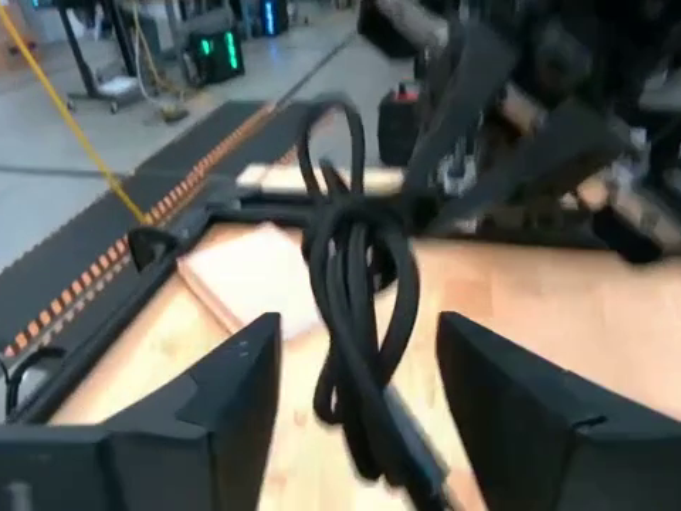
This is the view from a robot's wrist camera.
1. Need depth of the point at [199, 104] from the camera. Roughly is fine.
~384 cm
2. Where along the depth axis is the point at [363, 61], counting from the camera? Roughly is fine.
~436 cm
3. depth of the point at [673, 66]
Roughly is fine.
~18 cm
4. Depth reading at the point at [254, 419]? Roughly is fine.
~8 cm
